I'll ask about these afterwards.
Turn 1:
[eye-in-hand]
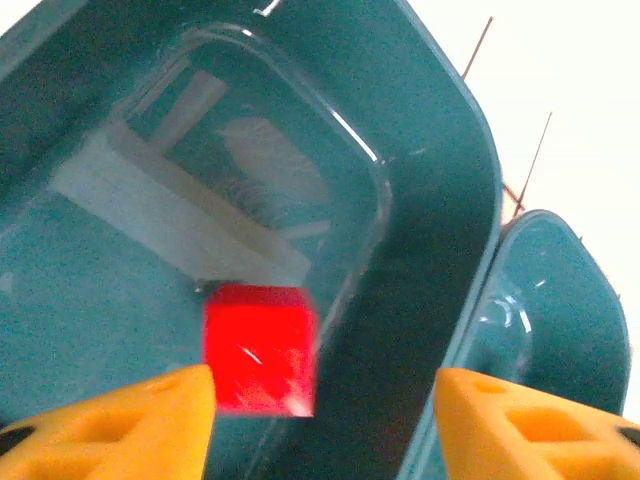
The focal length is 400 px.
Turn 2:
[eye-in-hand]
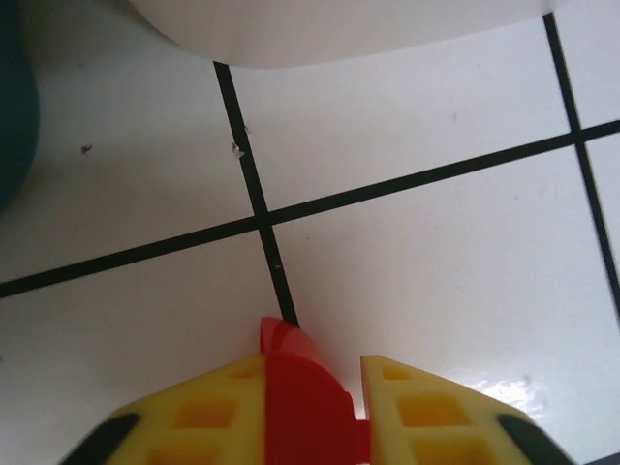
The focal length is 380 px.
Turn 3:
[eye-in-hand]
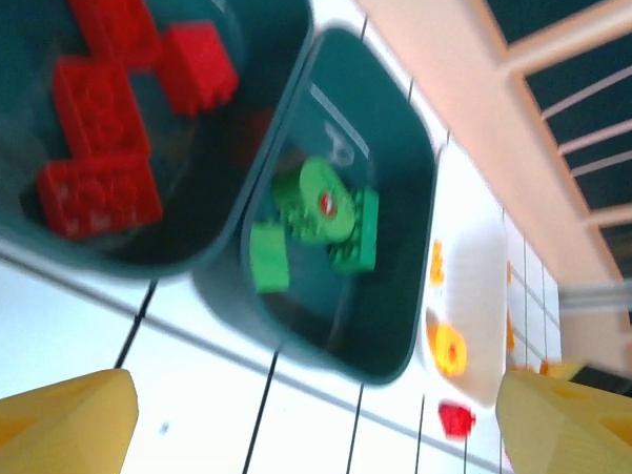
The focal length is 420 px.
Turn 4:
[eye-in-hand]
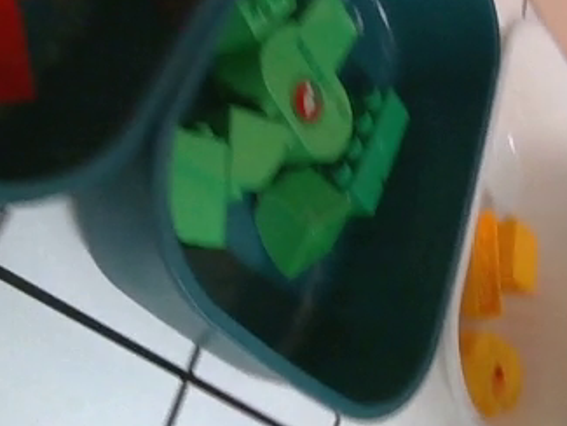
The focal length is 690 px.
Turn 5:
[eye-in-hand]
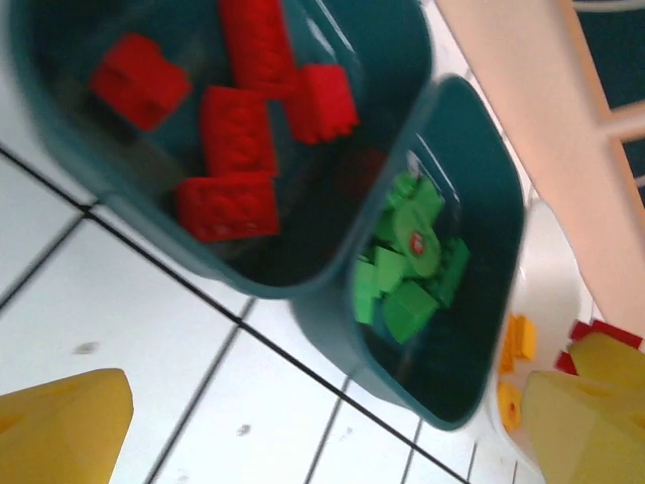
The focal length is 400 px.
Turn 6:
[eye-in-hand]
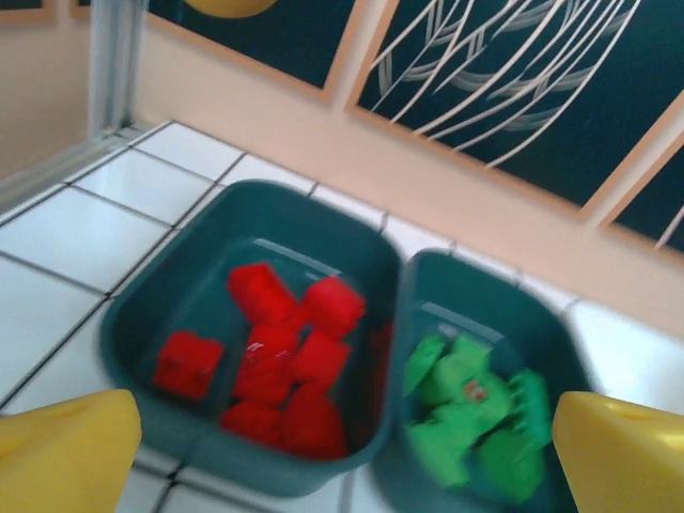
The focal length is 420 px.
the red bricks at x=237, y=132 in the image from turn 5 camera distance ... 216 millimeters
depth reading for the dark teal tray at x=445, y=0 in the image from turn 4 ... 368 millimeters
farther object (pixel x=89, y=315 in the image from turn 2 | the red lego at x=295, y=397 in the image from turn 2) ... Pixel x=89, y=315 in the image from turn 2
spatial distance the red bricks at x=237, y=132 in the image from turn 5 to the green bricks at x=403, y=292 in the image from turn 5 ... 174 millimeters
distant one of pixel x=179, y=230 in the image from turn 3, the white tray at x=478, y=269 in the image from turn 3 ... The white tray at x=478, y=269 in the image from turn 3
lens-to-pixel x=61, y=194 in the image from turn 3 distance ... 184 millimeters
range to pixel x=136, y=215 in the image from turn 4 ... 202 millimeters
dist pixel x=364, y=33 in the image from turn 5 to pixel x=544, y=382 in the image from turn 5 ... 285 millimeters
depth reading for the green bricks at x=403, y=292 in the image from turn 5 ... 309 millimeters
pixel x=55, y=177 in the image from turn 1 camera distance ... 139 millimeters
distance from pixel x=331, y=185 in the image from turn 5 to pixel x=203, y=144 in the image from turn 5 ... 82 millimeters
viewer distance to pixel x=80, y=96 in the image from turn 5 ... 184 millimeters
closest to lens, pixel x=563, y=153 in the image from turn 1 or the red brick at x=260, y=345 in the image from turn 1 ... The red brick at x=260, y=345 in the image from turn 1
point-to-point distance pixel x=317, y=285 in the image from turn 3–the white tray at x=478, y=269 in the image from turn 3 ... 240 millimeters
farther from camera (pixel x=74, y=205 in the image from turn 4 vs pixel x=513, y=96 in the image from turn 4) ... Pixel x=513, y=96 in the image from turn 4
